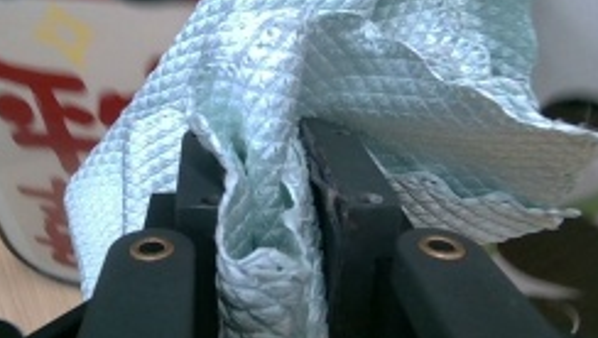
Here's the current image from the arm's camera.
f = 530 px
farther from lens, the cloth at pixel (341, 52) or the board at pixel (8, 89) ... the board
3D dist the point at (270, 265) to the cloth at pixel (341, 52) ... 37 millimetres
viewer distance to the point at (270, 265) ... 75 millimetres
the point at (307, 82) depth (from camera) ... 95 millimetres
